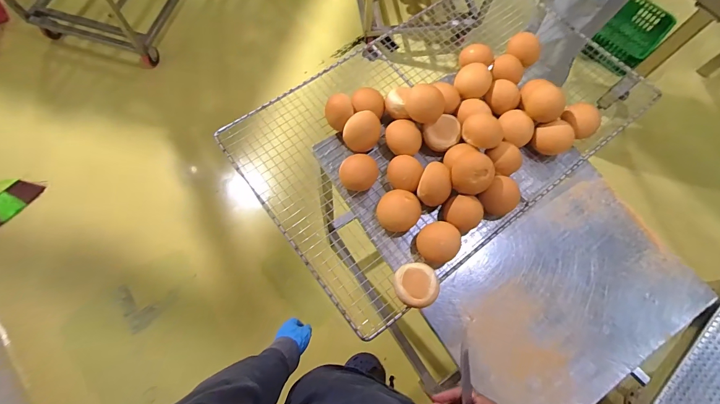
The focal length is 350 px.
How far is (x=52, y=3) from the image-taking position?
161.7cm

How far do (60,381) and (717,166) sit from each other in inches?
117.09

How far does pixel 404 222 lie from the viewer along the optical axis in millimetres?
672

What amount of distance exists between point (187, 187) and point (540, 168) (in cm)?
190.1

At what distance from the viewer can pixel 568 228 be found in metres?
0.72

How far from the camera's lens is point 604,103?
1624 millimetres

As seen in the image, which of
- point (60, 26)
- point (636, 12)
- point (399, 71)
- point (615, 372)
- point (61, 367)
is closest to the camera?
point (615, 372)

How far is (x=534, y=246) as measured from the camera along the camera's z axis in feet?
2.31

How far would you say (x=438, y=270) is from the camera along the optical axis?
0.69 m

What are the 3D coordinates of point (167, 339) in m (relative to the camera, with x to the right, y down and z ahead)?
(-0.729, 0.522, 1.340)

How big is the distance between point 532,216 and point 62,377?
1.50 metres

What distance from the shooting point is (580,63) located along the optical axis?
5.093 feet

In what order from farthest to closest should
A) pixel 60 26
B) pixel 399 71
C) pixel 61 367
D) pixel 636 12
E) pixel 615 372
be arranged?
pixel 636 12 > pixel 60 26 > pixel 61 367 > pixel 399 71 > pixel 615 372

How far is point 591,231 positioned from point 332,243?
0.53 m

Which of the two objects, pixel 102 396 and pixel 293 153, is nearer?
pixel 293 153

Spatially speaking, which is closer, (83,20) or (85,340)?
(85,340)

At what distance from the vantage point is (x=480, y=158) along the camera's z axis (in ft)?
2.14

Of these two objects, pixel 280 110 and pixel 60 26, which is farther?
pixel 60 26

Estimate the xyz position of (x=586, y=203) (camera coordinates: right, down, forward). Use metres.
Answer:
(0.474, 0.003, 0.740)

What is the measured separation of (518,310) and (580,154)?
0.37m

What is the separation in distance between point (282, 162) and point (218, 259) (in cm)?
95.2

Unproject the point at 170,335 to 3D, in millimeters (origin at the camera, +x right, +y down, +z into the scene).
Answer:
(-722, 510, 1345)

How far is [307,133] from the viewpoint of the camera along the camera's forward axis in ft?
2.55
